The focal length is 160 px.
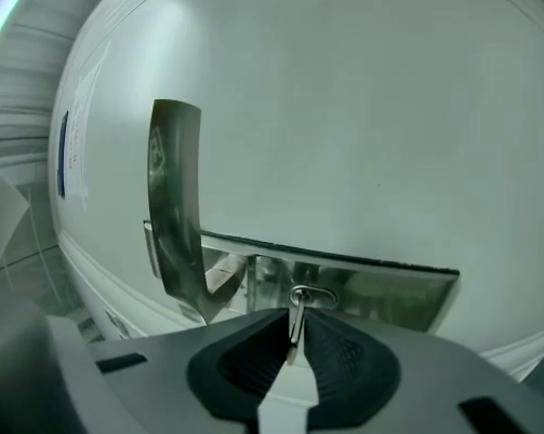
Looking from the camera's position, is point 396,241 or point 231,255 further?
point 231,255

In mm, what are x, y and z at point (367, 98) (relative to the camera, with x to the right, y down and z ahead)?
(63, -85, 90)

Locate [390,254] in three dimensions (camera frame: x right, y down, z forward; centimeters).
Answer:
(9.0, 2.8, 10.2)

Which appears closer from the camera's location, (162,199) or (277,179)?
(162,199)

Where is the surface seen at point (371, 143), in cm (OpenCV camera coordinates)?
(6.6, -5.2, 9.5)

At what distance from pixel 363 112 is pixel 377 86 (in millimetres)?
25

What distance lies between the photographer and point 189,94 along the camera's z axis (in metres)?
0.13

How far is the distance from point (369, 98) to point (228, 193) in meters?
0.13

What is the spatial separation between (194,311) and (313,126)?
0.16m

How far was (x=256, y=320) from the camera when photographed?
82 mm

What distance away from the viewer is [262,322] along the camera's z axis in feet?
0.26

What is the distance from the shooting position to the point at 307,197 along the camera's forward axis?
4.55 inches

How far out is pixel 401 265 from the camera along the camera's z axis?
10.0 centimetres

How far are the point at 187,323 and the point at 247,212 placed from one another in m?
0.20

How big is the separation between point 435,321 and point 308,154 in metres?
0.20

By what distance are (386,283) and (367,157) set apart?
0.10 m

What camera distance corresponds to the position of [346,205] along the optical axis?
0.353 feet

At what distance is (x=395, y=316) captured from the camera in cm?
10.3

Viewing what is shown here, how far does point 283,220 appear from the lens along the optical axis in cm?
12.4

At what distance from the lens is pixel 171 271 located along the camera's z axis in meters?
0.08

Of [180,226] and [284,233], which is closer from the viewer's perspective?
[180,226]
